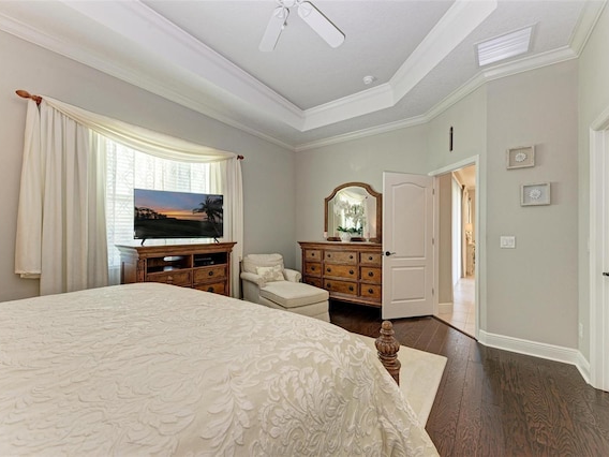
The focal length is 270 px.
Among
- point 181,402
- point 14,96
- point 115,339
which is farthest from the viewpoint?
point 14,96

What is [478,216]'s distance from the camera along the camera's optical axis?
2981 millimetres

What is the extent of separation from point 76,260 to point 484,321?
158 inches

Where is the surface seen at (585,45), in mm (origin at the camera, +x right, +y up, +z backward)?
(2361, 1531, -2247)

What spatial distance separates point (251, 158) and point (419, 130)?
257 centimetres

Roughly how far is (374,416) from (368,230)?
349 centimetres

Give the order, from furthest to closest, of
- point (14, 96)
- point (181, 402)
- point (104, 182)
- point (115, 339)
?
1. point (104, 182)
2. point (14, 96)
3. point (115, 339)
4. point (181, 402)

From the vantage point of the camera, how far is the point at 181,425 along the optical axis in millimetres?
598

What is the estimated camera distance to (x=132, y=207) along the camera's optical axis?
9.92ft

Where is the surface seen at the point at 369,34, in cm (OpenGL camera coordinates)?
(63, 186, -262)

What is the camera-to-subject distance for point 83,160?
252 cm

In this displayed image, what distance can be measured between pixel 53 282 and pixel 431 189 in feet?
14.2

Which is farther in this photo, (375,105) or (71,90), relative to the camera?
(375,105)

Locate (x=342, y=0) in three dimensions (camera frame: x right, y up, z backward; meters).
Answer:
(0.32, 1.88, -2.25)

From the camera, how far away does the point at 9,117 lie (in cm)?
221

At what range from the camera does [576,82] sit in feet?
8.00

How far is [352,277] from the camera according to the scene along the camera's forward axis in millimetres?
4005

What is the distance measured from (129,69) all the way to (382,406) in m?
3.52

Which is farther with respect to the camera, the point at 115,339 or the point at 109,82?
the point at 109,82

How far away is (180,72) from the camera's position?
2781mm

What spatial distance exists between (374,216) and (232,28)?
301 cm

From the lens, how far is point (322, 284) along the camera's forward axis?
14.0ft

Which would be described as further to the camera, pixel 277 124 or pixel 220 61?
pixel 277 124
